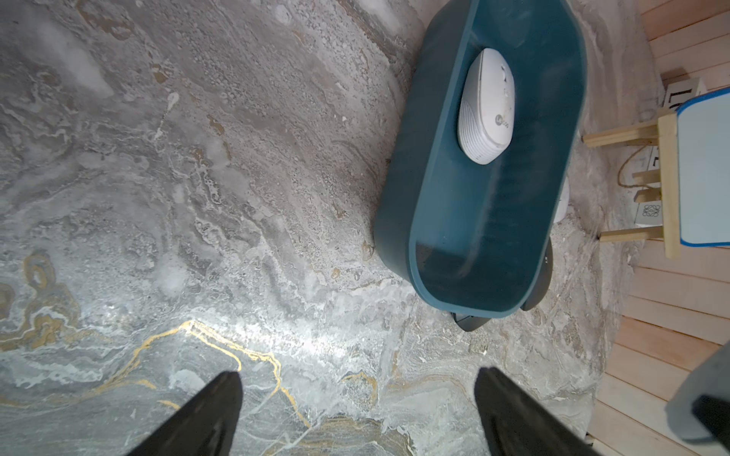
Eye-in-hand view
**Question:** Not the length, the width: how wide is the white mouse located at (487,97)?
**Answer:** 5.2 cm.

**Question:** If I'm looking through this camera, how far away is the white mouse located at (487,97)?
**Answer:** 21.9 cm.

